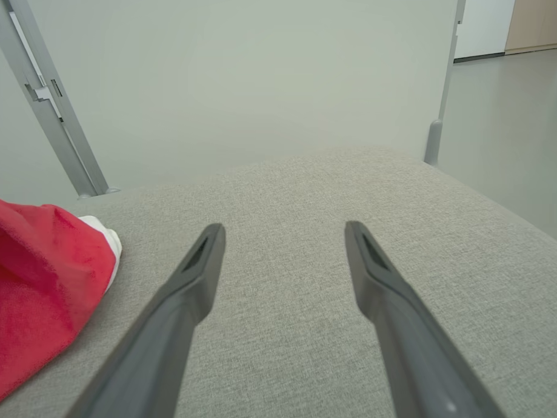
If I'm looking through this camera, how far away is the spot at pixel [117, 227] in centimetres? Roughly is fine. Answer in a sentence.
Relative to the camera, the spot at pixel [117, 227] sits at a depth of 34 cm.
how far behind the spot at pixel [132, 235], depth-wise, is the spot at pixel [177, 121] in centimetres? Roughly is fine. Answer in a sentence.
The spot at pixel [177, 121] is more remote from the camera than the spot at pixel [132, 235] by 39 cm.
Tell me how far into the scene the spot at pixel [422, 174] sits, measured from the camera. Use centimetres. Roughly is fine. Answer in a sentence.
Measured from the camera, the spot at pixel [422, 174] is 40 cm away.
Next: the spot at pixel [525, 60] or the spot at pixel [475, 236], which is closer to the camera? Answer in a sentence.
Of the spot at pixel [475, 236] and the spot at pixel [525, 60], the one nearer the lens is the spot at pixel [475, 236].
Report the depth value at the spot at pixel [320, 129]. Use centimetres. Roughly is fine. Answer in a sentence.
Along the camera's viewing axis, the spot at pixel [320, 129] is 83 cm out.
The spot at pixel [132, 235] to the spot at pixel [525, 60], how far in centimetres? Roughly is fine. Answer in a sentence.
The straight-line distance between the spot at pixel [132, 235] and the spot at pixel [525, 60] is 418 cm.
